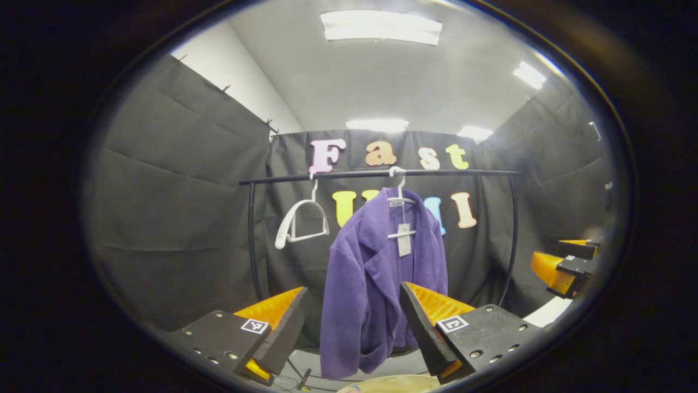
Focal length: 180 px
**Pick the nearer of the purple jacket at (x=371, y=284) and the rail at (x=376, y=174).**
The purple jacket is nearer.

**Quick one: depth of point (x=302, y=225), in m?**
I'd estimate 1.121 m.

**whats closer to the camera point (x=302, y=146) or point (x=423, y=260)**
Pretty sure it's point (x=423, y=260).

**Please estimate how far the rail at (x=376, y=174) lies from the purple jacket at (x=371, y=284). Answer in m.**
Roughly 0.321 m in a straight line.

**Is point (x=392, y=216) at a shallower depth than point (x=470, y=93)? True or false?**
true

**I need to know: is point (x=348, y=141) over 0.97 m from the camera? True or false?**
true

**Can you tell how far point (x=318, y=155) is from the camera, in m?**
About 1.380 m from the camera.

**Estimate how far point (x=302, y=225) lies from point (x=423, y=260) in the physical scene. Answer in m.**
My estimate is 0.885 m.

